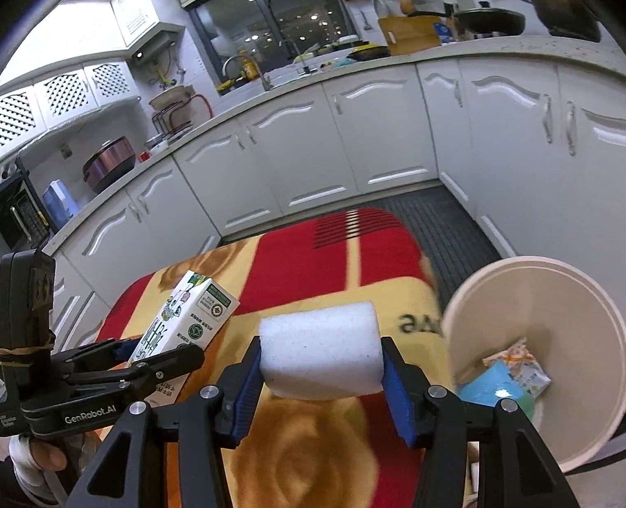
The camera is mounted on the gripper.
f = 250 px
### Depth of the spot at pixel <354, 269> from the viewer? (Unit: cm)
24.7

### From the viewpoint of this shot, is the spot at pixel <303, 188> under 300 cm away?
Yes.

### When you look at this picture and think about how far things are from the camera, which would you say is nearer, the spot at pixel <335, 232> or the spot at pixel <354, 296>?
spot at pixel <354, 296>

### How far does the camera sit from the spot at pixel <138, 250>? (Unit: cm)
94.1

### what depth is the spot at pixel <183, 191> at
(Unit: cm)
132.5

### What is the distance between the spot at pixel <159, 258> and the spot at pixel <354, 269>, measured point to point? (Unit: cm)
112.4

### At what distance from the camera does the spot at pixel <159, 258> appear? (Unit: cm)
106.1

